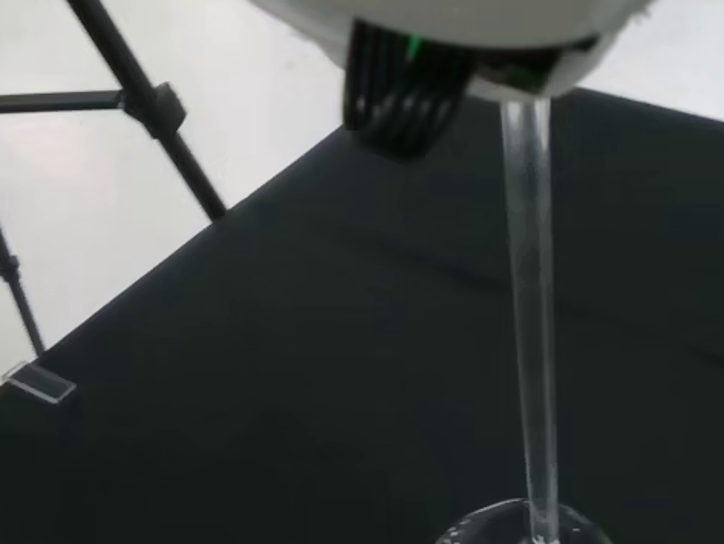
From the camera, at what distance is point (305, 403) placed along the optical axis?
0.582 meters

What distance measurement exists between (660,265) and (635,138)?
196 millimetres

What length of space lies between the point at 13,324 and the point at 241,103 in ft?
2.392

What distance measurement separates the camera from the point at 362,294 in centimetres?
66.7

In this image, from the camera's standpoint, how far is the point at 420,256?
703mm

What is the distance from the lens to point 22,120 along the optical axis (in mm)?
2212

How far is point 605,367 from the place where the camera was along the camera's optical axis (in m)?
0.606

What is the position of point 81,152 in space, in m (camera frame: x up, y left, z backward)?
(0.265, 0.619, -2.096)

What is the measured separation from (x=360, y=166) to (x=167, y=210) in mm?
1171

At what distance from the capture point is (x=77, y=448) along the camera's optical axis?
55.6 cm

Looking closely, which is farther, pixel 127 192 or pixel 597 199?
pixel 127 192

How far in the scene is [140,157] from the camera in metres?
2.076

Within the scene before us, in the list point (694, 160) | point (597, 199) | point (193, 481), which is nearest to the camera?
point (193, 481)

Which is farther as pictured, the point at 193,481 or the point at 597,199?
the point at 597,199

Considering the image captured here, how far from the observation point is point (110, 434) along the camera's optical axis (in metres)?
0.563

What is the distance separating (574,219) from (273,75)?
61.65 inches

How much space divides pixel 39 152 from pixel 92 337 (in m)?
1.582

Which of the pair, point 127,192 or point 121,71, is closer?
point 121,71

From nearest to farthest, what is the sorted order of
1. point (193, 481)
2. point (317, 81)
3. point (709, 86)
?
point (193, 481) < point (709, 86) < point (317, 81)

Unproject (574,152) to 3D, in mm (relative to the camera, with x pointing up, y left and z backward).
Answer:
(106, -189, -829)

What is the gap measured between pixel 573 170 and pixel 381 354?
28.8cm

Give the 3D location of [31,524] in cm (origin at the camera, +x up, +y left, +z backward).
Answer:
(-13.7, 17.8, -51.2)

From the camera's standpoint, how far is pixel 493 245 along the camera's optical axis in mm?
714
